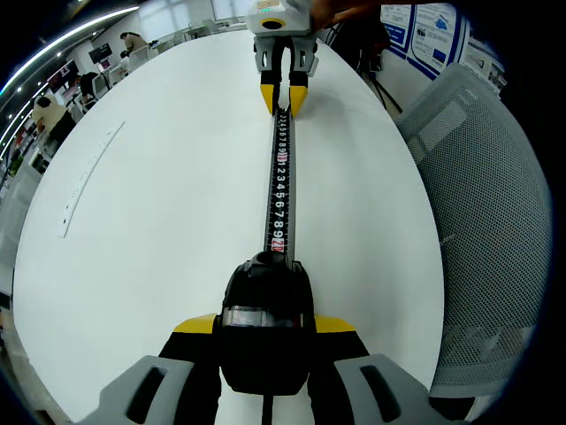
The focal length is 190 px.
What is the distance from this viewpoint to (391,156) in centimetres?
21.4

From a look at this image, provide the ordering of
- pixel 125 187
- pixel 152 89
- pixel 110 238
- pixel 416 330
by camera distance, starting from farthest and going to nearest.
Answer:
pixel 152 89 > pixel 125 187 > pixel 110 238 > pixel 416 330

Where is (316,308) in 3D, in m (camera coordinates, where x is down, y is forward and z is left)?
(0.072, 0.147, -0.038)

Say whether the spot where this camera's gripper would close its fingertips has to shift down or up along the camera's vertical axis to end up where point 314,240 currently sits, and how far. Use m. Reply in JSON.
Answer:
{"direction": "up", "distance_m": 0.044}

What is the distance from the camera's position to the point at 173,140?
0.241 meters

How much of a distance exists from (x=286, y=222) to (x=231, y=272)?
0.226 ft

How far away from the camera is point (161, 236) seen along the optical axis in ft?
0.586

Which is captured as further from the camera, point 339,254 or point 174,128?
point 174,128

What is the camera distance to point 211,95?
29.4 cm

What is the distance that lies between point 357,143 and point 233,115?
0.629 ft

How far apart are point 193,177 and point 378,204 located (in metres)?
0.217

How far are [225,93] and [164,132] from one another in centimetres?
14.0

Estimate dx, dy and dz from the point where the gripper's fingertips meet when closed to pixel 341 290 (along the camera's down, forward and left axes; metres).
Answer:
(0.000, 0.036, -0.058)

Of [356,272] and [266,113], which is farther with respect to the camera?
[266,113]

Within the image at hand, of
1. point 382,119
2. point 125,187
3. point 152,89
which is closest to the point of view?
point 125,187

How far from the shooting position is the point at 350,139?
0.225 m

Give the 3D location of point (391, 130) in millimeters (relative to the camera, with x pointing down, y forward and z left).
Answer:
(-159, 238, -200)

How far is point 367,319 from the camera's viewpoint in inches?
5.48

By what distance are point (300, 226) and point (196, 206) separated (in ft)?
0.363

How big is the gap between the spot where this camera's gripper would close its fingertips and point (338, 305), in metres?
0.064

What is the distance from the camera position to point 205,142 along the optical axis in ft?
0.761

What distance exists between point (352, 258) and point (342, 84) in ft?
1.238

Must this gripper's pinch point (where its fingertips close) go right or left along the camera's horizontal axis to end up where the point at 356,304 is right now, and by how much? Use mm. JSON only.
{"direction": "right", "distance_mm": 73}

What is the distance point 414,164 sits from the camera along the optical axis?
20.9 centimetres

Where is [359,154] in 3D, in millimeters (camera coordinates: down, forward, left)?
(-92, 213, -114)

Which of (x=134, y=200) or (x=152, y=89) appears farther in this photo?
(x=152, y=89)

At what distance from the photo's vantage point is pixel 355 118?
24.8cm
